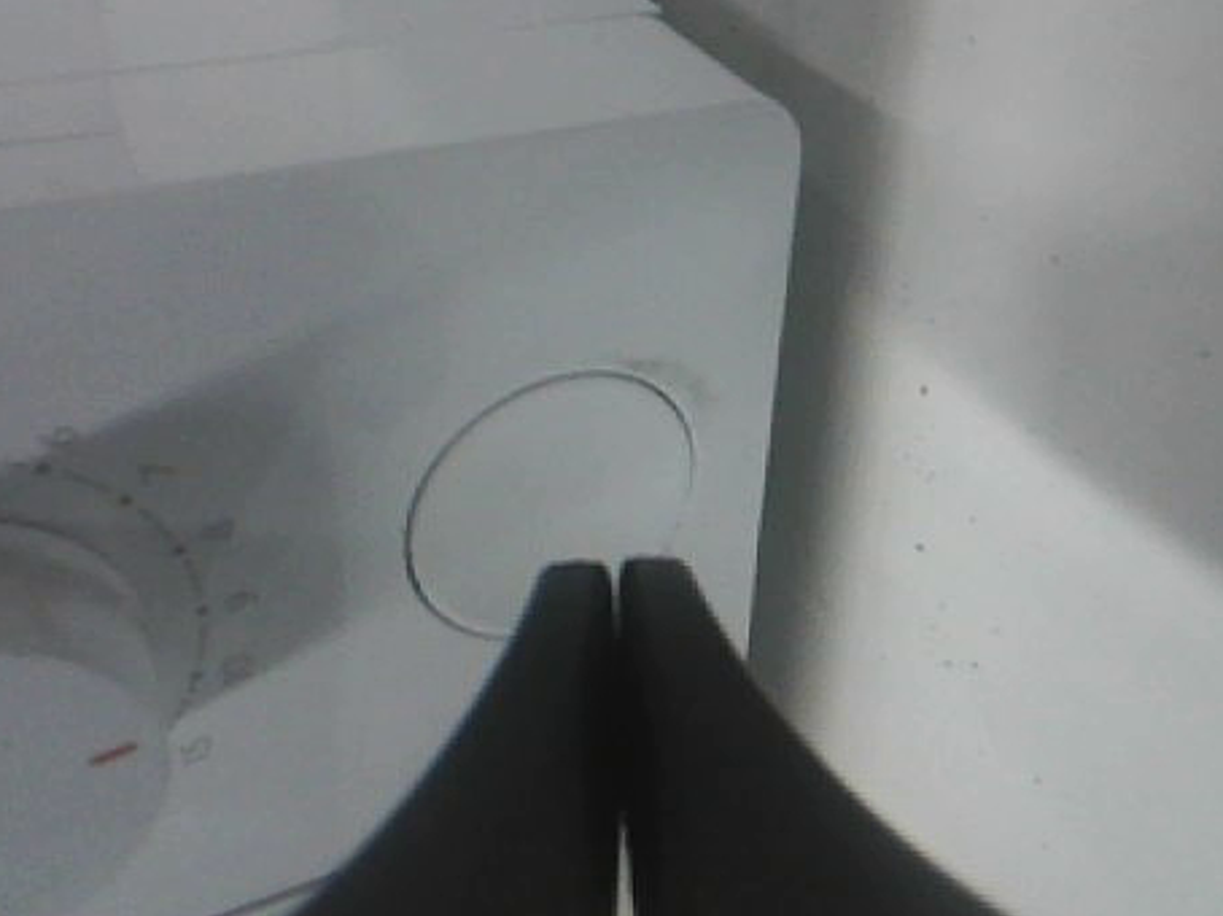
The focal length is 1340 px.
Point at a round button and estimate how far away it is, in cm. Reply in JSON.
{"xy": [550, 494], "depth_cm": 14.6}
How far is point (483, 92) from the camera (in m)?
0.139
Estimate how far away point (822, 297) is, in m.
0.177
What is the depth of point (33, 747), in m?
0.112
